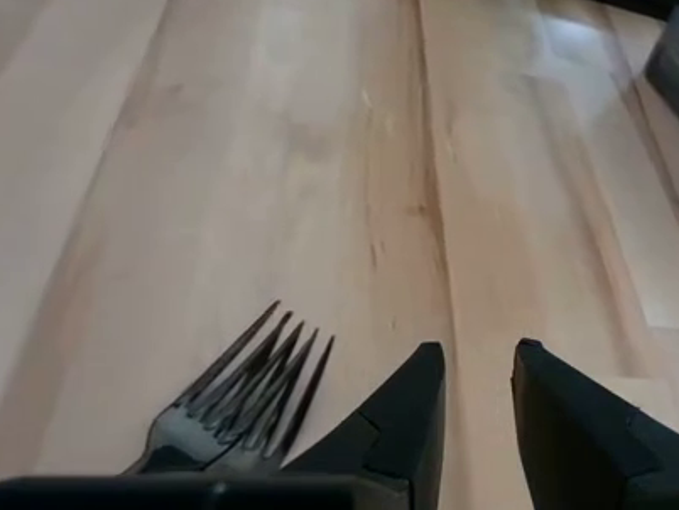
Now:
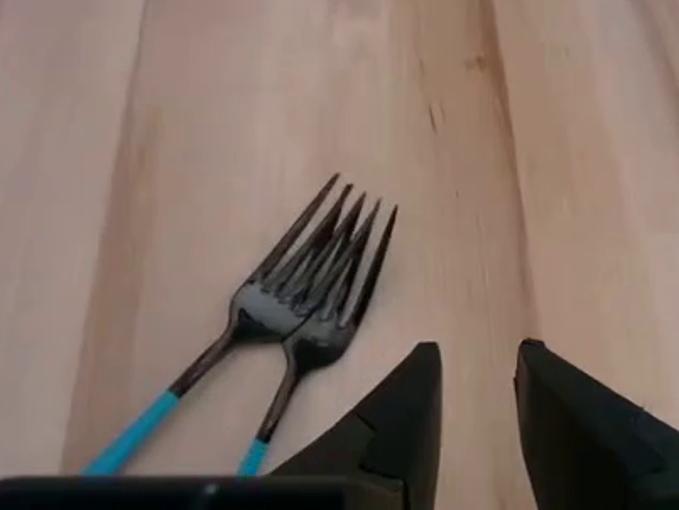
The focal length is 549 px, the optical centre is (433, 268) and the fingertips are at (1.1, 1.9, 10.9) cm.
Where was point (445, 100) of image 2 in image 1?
[386, 241]
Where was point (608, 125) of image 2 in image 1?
[537, 274]
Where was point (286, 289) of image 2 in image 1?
[213, 413]
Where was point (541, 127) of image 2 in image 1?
[475, 271]
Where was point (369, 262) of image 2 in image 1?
[303, 387]
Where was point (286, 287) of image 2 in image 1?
[214, 411]
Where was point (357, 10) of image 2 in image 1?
[310, 157]
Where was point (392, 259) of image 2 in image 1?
[326, 384]
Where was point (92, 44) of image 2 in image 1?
[50, 166]
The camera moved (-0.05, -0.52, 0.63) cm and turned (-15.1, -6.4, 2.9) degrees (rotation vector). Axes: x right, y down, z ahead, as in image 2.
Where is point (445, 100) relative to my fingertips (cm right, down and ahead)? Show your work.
In image 1: (386, 241)
Lens distortion: small
Without the rotation = (386, 241) rotated by (15.1, 6.4, -2.9) degrees = (442, 92)
Disparity in y = 92 - 100 = -8 px, too small to triangulate
Depth ≈ 21.1 cm
Right of the camera = (x - centre x) × depth / focal length = (445 - 433) × 21.1 / 549 = 0.5 cm
Down from the camera = (y - centre y) × depth / focal length = (100 - 268) × 21.1 / 549 = -6.5 cm
From the fingertips = (right, down, depth) - fingertips = (0.5, -6.5, 21.1) - (1.1, 1.9, 10.9) = (-0.6, -8.4, 10.2) cm
If I closed now, would that point be between the fingertips? no
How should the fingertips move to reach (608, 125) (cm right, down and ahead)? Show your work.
In image 1: (537, 274)
Lens distortion: small
Without the rotation = (537, 274) rotated by (15.1, 6.4, -2.9) degrees = (604, 117)
Disparity in y = 117 - 125 = -8 px, too small to triangulate
Depth ≈ 22.1 cm
Right of the camera = (x - centre x) × depth / focal length = (608 - 433) × 22.1 / 549 = 7.0 cm
Down from the camera = (y - centre y) × depth / focal length = (125 - 268) × 22.1 / 549 = -5.8 cm
From the fingertips = (right, down, depth) - fingertips = (7.0, -5.8, 22.1) - (1.1, 1.9, 10.9) = (5.9, -7.7, 11.2) cm
If I closed now, would that point be between the fingertips? no
